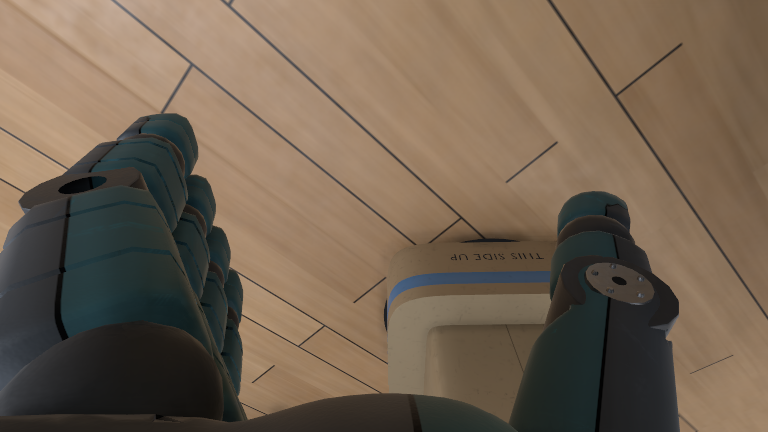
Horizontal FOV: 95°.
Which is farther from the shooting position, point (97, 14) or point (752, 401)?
point (752, 401)

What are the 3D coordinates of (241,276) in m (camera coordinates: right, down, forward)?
(-0.380, 0.161, 0.945)

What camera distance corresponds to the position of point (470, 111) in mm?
711

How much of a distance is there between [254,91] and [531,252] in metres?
0.69

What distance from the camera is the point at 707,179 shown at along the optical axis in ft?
2.58

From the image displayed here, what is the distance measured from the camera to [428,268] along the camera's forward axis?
78.4cm

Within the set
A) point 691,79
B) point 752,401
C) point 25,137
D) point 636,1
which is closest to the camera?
point 636,1

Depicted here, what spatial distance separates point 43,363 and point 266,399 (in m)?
1.41

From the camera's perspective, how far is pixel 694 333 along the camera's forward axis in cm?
105.3

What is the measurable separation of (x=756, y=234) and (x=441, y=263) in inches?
30.93

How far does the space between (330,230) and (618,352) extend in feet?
2.63

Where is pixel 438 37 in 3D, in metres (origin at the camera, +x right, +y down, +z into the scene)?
(0.099, -0.323, 0.641)

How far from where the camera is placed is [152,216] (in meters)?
0.07

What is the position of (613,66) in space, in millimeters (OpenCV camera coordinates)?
(431, -281, 666)

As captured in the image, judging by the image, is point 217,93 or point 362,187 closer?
point 217,93

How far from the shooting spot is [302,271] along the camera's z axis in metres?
0.94

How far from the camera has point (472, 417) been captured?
3.6 centimetres

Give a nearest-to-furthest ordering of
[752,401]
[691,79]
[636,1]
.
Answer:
[636,1] → [691,79] → [752,401]

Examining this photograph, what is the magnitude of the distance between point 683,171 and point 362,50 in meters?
0.74

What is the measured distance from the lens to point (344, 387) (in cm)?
120.5

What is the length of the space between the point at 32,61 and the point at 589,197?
0.95 meters

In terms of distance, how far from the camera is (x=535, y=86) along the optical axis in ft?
2.25

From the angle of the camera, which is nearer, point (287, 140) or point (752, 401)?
point (287, 140)
